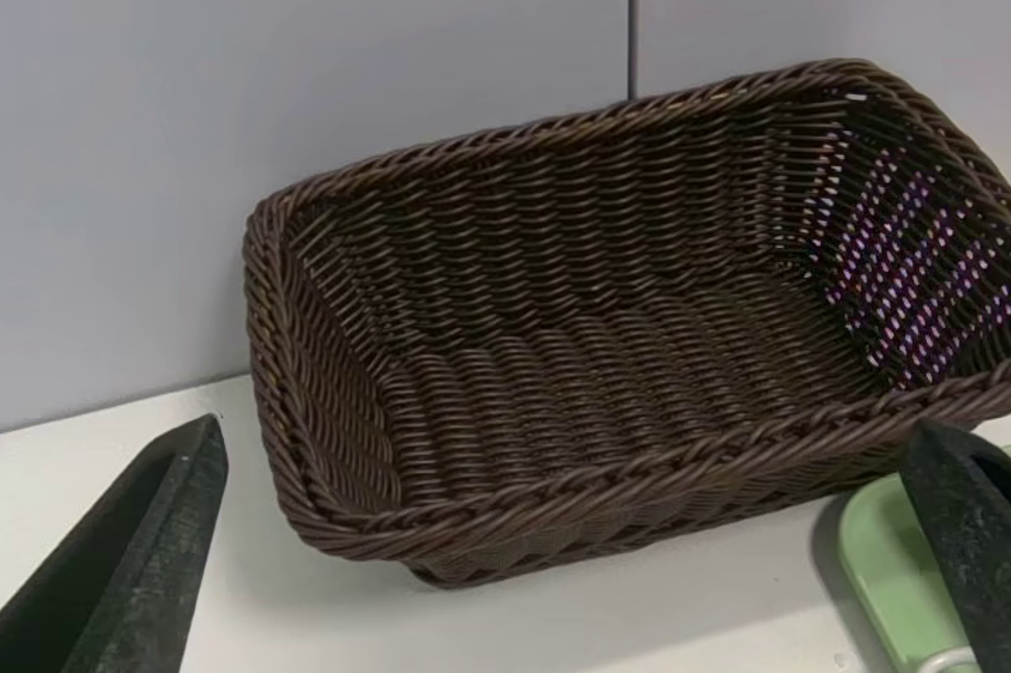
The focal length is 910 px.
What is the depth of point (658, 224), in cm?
44.2
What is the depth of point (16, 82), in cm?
34.5
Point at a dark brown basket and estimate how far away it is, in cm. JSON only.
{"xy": [620, 317], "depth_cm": 45.9}
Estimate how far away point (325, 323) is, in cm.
40.9
